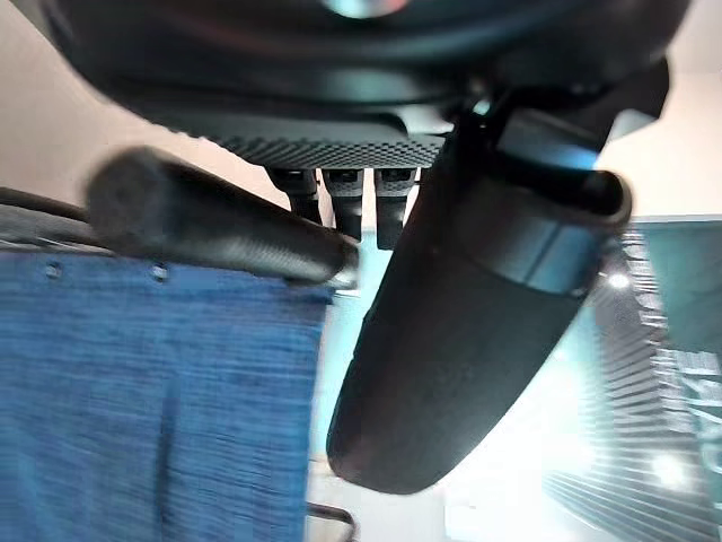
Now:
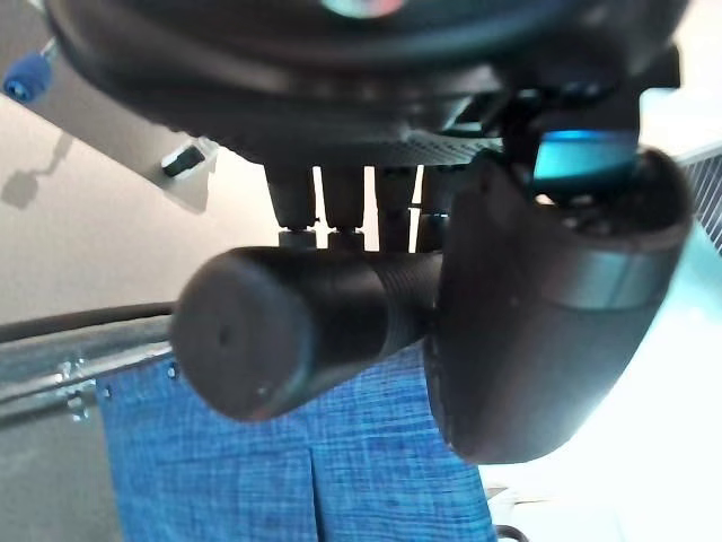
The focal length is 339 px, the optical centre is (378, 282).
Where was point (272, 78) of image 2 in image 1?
on the gripper
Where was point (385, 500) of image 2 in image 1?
[228, 426]
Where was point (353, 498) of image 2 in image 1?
[201, 420]
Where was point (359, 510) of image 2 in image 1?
[203, 431]
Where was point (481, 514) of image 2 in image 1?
[300, 446]
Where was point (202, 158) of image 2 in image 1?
hidden
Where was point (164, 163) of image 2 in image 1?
hidden
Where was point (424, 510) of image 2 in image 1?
[258, 438]
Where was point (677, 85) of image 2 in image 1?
on the gripper
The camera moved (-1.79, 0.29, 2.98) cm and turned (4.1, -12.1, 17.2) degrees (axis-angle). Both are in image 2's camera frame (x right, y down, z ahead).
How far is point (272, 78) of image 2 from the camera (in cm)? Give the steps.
Match in image 1: it moves with the camera, so can't triangulate
Depth ≈ 4.4 cm
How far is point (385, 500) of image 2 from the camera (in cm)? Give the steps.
Match in image 1: (228, 426)
Lens distortion: small
With the camera's turn undone = (228, 426) rotated by (-4.1, 12.1, -17.2) degrees = (353, 474)
Parallax in x = 353 − 385 = -32 px
Pixels from centre = 353 − 378 = -25 px
Depth = (focal length × move right − pixels from centre × move ahead) / parallax = (339 × (-1.79) − (-25) × 2.98) / (-32) = (-606.81 − (-74.5)) / (-32) = -532.31 / (-32) = 16.6 cm
